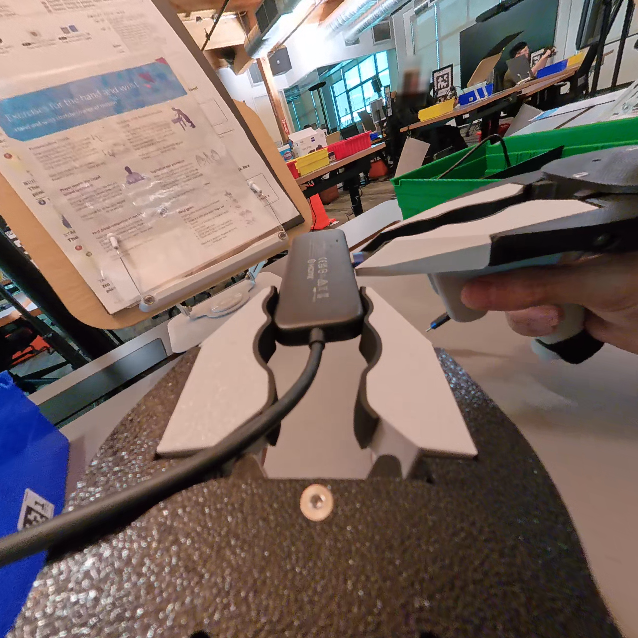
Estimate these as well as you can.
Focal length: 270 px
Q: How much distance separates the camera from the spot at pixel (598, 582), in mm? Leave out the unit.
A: 119
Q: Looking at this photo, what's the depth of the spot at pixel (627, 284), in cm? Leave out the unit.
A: 11.6
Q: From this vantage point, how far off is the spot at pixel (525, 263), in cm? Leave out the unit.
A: 12.9
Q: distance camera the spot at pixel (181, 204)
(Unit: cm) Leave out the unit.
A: 35.6
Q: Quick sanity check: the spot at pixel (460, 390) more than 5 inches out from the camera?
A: No
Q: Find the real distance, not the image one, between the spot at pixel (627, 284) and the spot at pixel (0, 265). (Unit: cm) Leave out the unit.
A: 89.6
